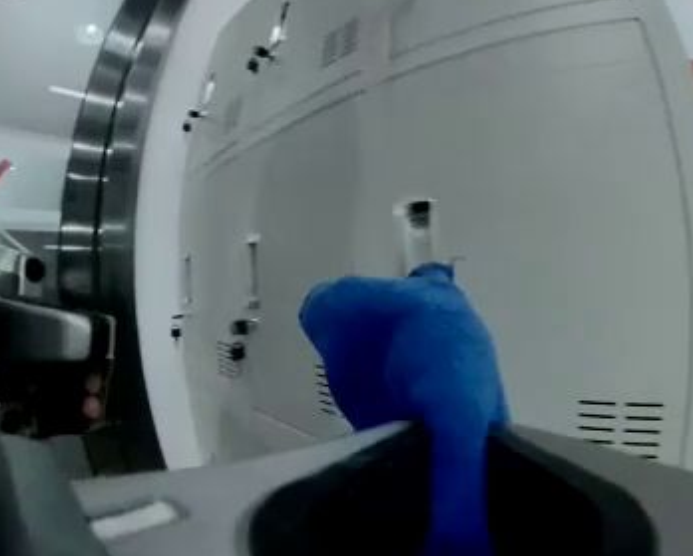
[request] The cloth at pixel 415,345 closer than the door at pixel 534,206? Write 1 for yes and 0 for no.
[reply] 1
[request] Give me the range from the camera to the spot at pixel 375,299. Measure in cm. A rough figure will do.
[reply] 12
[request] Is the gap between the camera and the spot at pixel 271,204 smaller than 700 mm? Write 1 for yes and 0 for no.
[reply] 1
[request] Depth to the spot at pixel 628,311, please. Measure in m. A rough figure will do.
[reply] 0.15
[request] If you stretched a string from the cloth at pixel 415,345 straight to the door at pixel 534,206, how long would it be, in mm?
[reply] 175
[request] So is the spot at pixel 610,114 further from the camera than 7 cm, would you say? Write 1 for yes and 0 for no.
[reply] 1
